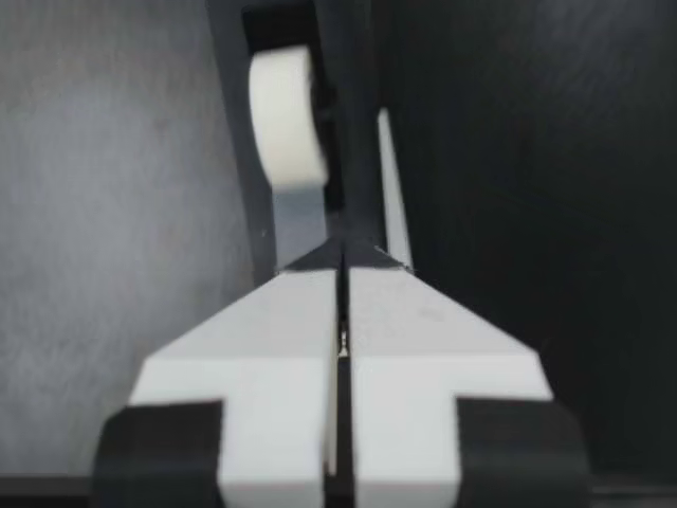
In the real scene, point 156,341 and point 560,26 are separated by 227 millimetres, point to point.
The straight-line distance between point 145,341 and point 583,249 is 198 millimetres.
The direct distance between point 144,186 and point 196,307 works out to 62 millimetres.
